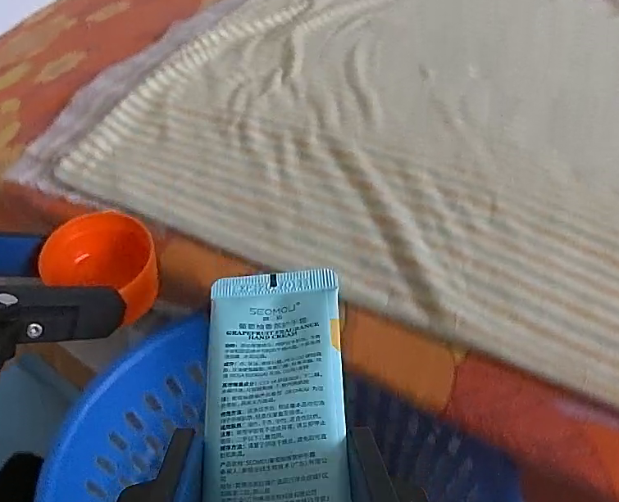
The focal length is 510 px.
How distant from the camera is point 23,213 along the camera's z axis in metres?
0.332

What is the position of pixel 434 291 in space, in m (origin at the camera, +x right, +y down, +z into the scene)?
(0.054, 0.017, 0.215)

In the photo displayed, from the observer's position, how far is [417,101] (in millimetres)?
310

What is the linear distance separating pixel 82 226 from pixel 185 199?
0.311 feet

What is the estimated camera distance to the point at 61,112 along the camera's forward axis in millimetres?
399

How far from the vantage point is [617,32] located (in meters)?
0.382

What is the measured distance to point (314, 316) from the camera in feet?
0.439

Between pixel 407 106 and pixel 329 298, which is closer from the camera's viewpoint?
pixel 329 298

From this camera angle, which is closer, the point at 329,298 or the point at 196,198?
the point at 329,298

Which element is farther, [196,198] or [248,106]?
[248,106]

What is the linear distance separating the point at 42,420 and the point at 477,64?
0.580 meters

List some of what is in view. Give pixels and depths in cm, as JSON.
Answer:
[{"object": "orange lid", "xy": [99, 260], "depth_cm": 18.9}, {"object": "pale blue hand-cream tube", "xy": [270, 421], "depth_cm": 11.3}]

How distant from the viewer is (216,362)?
0.127 metres

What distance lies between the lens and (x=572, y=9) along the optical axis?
415 millimetres

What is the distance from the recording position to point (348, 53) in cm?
36.2

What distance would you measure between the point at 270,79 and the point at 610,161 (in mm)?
233

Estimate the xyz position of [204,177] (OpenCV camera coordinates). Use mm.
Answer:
(-60, -44, 287)

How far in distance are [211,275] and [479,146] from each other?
165mm
